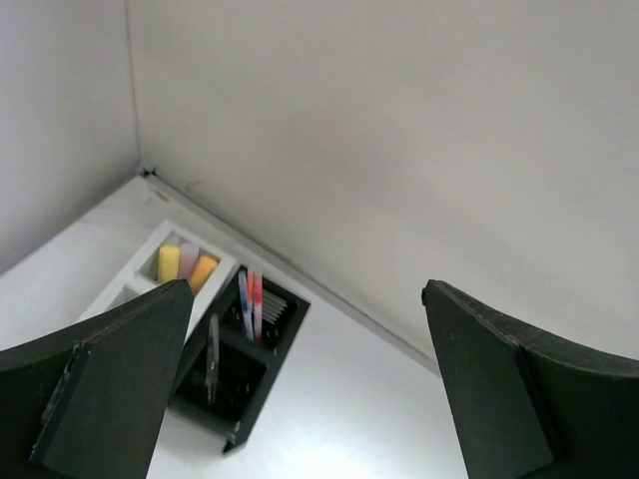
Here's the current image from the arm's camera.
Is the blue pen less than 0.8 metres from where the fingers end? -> Yes
